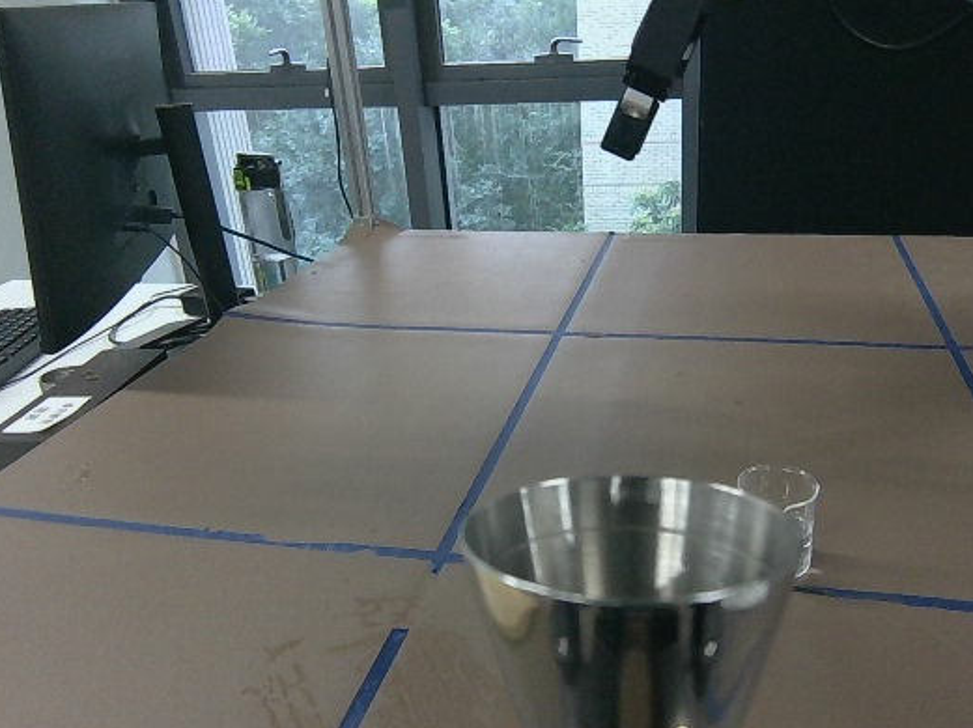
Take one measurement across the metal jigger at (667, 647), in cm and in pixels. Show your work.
True span ≈ 7.0 cm
Edges: (495, 647), (768, 647)
Span in the image = 768 - 495 = 273 px
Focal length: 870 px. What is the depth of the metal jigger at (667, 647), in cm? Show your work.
Depth = focal length * true span / span in the image = 870 * 7.0 / 273 = 22.3 cm
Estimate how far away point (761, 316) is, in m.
0.961
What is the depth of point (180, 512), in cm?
64.8
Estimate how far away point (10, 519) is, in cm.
64.6
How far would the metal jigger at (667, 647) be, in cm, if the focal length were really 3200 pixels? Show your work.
Depth = focal length * true span / span in the image = 3200 * 7.0 / 273 = 82.1 cm
